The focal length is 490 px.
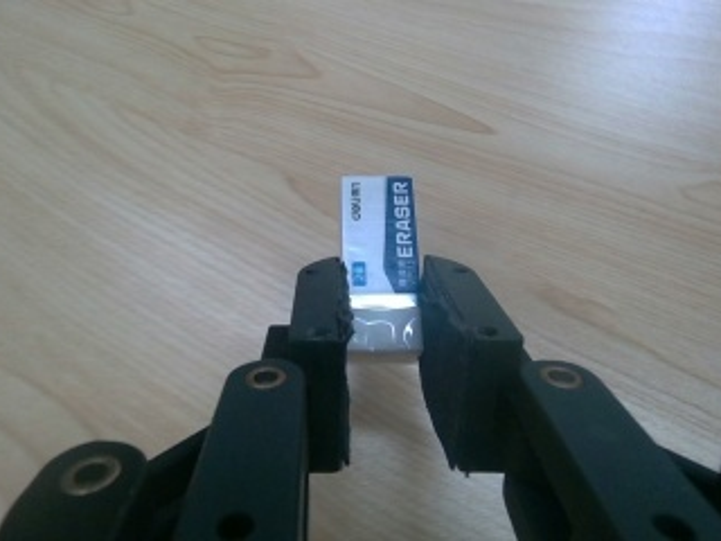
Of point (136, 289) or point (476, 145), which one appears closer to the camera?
point (136, 289)

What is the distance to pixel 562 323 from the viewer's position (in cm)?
14.4

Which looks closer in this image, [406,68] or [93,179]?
[93,179]

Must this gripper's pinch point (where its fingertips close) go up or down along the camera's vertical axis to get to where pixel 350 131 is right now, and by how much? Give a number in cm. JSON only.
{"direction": "up", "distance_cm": 5.7}

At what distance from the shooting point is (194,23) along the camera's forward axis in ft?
0.70

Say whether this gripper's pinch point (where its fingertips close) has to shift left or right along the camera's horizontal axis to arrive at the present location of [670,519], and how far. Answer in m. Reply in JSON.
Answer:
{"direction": "right", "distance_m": 0.026}

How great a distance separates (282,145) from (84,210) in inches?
2.90

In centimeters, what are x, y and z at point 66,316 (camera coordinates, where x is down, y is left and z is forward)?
(1.4, 9.2, 14.9)

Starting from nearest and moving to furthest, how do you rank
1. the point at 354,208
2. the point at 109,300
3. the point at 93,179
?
the point at 354,208 < the point at 109,300 < the point at 93,179

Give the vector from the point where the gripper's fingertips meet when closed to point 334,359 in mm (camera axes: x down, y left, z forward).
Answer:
(7, 8, -37)

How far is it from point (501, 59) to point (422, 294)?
0.14 metres

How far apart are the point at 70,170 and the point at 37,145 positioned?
0.071 ft

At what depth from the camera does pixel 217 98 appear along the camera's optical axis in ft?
0.63

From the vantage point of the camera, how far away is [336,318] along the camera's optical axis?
0.08 meters

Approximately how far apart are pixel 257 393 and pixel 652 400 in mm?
115

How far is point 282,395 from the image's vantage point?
0.07 metres

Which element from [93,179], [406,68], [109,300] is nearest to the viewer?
[109,300]

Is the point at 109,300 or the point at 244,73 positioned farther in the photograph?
the point at 244,73

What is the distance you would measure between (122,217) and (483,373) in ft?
0.46

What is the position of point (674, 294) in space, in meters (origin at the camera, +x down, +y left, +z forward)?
(0.007, -0.092, 0.147)

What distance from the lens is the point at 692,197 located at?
163mm

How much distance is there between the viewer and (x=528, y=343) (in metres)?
0.14

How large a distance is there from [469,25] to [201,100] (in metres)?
0.11

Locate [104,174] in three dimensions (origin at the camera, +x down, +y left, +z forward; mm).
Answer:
(-35, 94, 174)

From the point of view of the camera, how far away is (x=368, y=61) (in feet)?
0.65

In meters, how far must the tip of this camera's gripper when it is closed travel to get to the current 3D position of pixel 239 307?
0.06

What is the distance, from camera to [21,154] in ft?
0.59
